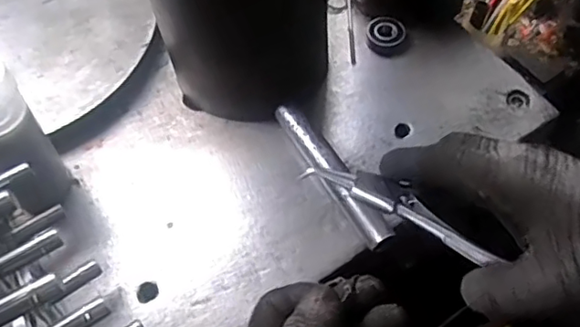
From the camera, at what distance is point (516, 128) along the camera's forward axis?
18.32 inches

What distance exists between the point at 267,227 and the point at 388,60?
185 mm

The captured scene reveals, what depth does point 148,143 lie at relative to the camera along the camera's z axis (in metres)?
0.484

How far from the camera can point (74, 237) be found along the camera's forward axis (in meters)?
0.443

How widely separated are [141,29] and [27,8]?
11.2 centimetres

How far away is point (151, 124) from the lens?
492 millimetres

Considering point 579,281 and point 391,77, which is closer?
point 579,281

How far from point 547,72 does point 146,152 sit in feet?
1.353

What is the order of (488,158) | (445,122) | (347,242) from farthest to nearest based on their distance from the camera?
(445,122) > (347,242) > (488,158)

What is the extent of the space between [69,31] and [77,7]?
2.9 cm

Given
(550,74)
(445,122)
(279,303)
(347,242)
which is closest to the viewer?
(279,303)

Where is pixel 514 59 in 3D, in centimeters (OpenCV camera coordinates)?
(23.6, -10.9, 60.4)

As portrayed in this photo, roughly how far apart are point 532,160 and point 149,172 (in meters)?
0.292

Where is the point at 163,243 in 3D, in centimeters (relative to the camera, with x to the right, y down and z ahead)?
(-8.9, 5.7, 43.6)

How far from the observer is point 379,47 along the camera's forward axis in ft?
1.695

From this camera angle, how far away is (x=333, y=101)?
1.625 ft

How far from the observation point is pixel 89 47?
1.691 ft

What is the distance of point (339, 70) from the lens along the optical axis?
0.509 meters

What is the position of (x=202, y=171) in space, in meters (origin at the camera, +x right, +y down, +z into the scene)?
(-0.067, 0.006, 0.467)

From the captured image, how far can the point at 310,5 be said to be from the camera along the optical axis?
0.454 meters

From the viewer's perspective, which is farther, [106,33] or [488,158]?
[106,33]

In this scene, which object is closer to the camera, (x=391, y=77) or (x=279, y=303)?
(x=279, y=303)

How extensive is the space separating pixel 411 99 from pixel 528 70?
0.191 metres
